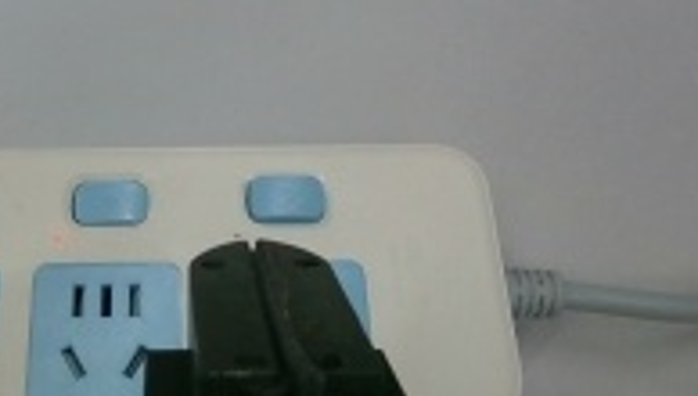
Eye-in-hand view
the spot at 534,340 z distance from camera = 221 mm.
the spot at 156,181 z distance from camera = 188 mm.
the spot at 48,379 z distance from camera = 161 mm.
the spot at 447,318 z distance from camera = 189 mm.
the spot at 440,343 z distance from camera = 186 mm.
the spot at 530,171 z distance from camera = 247 mm.
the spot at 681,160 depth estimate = 258 mm.
